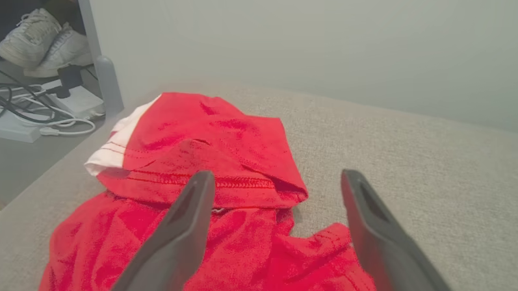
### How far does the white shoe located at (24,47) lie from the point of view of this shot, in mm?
941mm

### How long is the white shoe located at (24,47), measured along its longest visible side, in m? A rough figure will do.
0.20m

